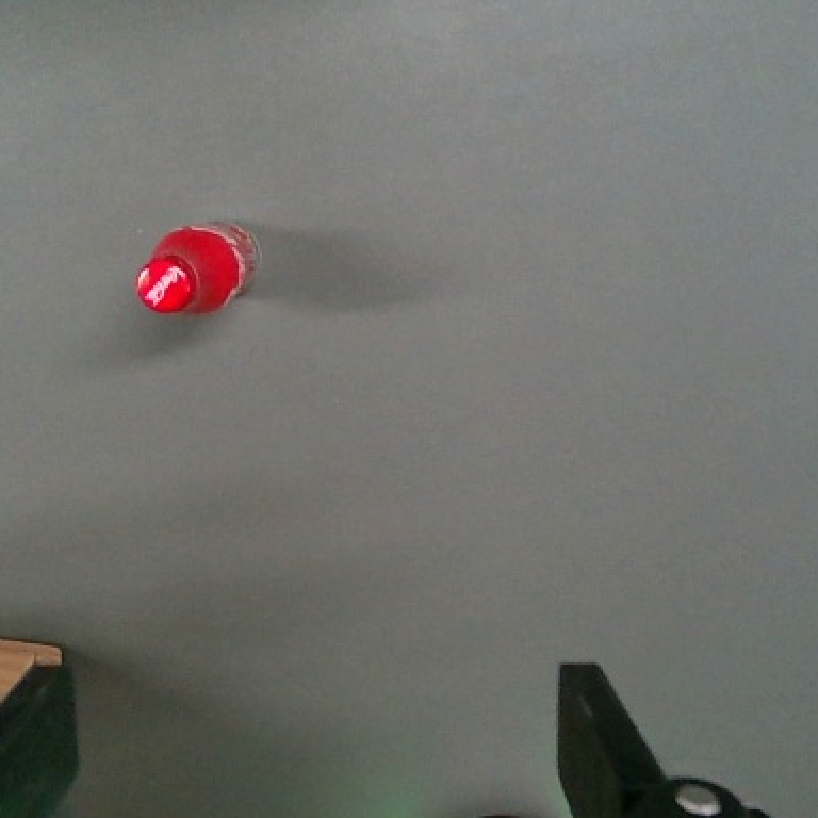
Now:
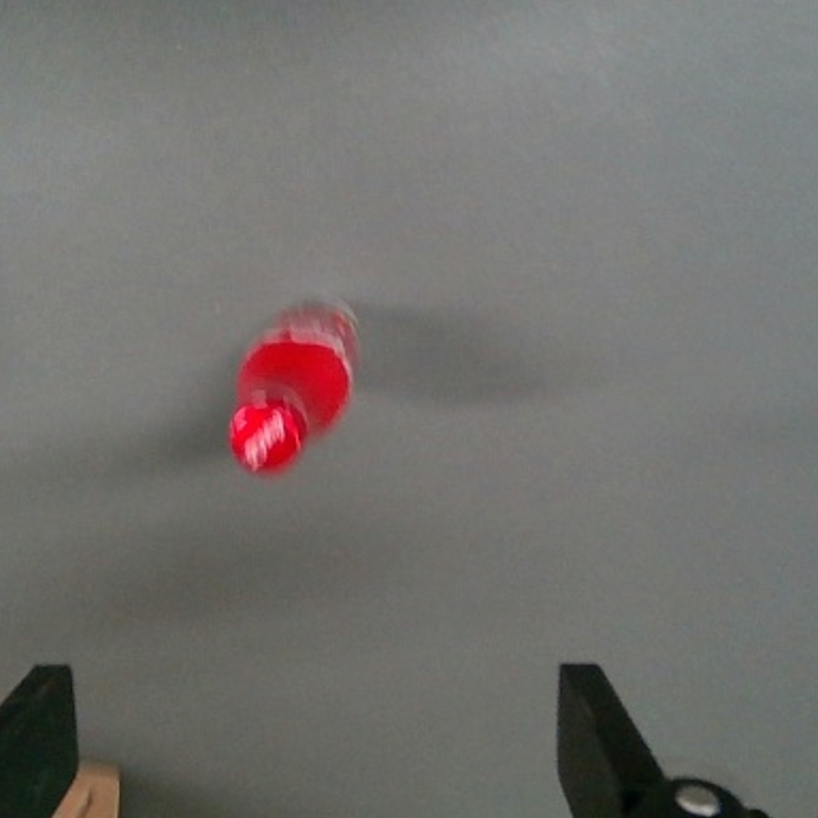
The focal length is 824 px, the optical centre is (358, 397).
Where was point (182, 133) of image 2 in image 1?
[108, 84]
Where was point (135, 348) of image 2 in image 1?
[71, 265]
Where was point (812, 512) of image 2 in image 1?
[636, 398]
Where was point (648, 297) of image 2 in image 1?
[493, 218]
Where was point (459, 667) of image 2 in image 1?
[351, 540]
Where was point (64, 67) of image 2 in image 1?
[9, 29]
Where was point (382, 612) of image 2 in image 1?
[285, 492]
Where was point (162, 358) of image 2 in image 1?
[94, 274]
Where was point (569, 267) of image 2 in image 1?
[428, 193]
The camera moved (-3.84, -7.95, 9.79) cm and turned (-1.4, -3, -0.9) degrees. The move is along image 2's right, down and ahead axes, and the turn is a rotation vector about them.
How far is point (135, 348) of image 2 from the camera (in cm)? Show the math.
Same point in image 1: (71, 265)
Lens distortion: small
With the camera's turn undone = (71, 265) rotated by (1.4, 3, 0.9) degrees = (120, 243)
Disparity in y = 243 - 348 = -105 px
Pixels from centre = 243 - 397 = -154 px
Depth = (focal length * move down - pixels from centre * move ahead) / disparity = (824 * (-7.95) - (-154) * 9.79) / (-105) = (-6550.8 - (-1507.66)) / (-105) = -5043.14 / (-105) = 48.0 cm
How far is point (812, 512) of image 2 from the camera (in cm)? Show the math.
Same point in image 1: (636, 398)
Lens distortion: small
With the camera's turn undone = (636, 398) rotated by (1.4, 3, 0.9) degrees = (685, 382)
Disparity in y = 382 - 512 = -130 px
Pixels from centre = 382 - 397 = -15 px
Depth = (focal length * move down - pixels from centre * move ahead) / disparity = (824 * (-7.95) - (-15) * 9.79) / (-130) = (-6550.8 - (-146.85)) / (-130) = -6403.95 / (-130) = 49.3 cm
